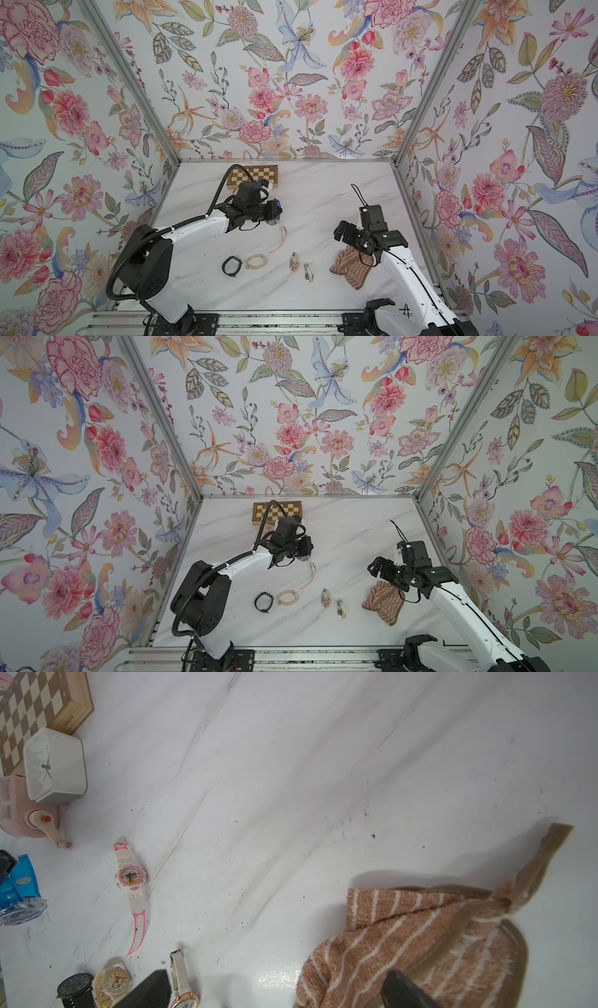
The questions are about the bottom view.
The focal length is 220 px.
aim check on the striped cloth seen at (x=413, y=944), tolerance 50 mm No.
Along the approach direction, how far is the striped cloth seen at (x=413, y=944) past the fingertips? That'd be 50 mm.
